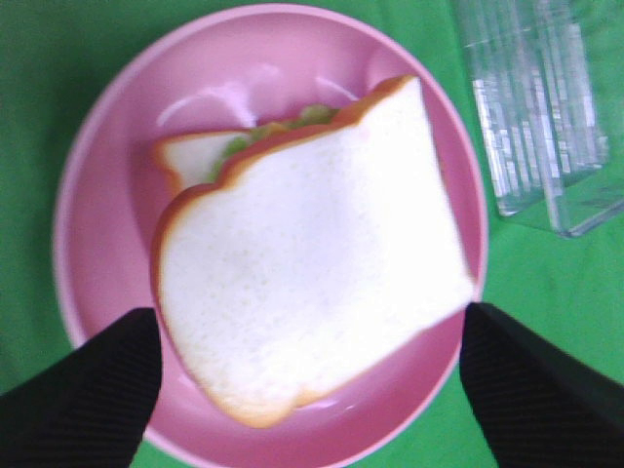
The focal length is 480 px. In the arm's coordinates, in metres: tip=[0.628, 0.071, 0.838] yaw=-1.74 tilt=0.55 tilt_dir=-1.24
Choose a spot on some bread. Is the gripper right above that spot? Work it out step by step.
Bread: at (302, 265)
Where the gripper would land: (234, 287)
Offset right in the picture ≈ 0.026 m
Offset up in the picture ≈ 0.006 m
Picture right, in the arm's axes = (cos(yaw), sin(yaw)) = (cos(-1.74), sin(-1.74)) = (-0.168, -0.986)
Picture up, in the arm's axes = (-sin(yaw), cos(yaw)) = (0.986, -0.168)
Move = offset right × picture right + offset up × picture up = 0.026 × (-0.168, -0.986) + 0.006 × (0.986, -0.168) = (0.002, -0.027) m
New position = tip + move = (0.628, 0.071) + (0.002, -0.027) = (0.630, 0.044) m
Length of the move = √(0.002² + (-0.027)²) = 0.027 m
Lined up (within 0.02 m)? 0.027 ≥ 0.02, so no
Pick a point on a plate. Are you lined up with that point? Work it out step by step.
Plate: at (244, 65)
Where the gripper would land: (234, 287)
Offset right in the picture ≈ 0.023 m
Offset up in the picture ≈ 0.085 m
Picture right, in the arm's axes = (cos(yaw), sin(yaw)) = (cos(-1.74), sin(-1.74)) = (-0.168, -0.986)
Picture up, in the arm's axes = (-sin(yaw), cos(yaw)) = (0.986, -0.168)
Move = offset right × picture right + offset up × picture up = 0.023 × (-0.168, -0.986) + 0.085 × (0.986, -0.168) = (0.080, -0.037) m
New position = tip + move = (0.628, 0.071) + (0.080, -0.037) = (0.708, 0.034) m
Length of the move = √(0.080² + (-0.037)²) = 0.088 m
Lined up (within 0.02 m)? 0.088 ≥ 0.02, so no
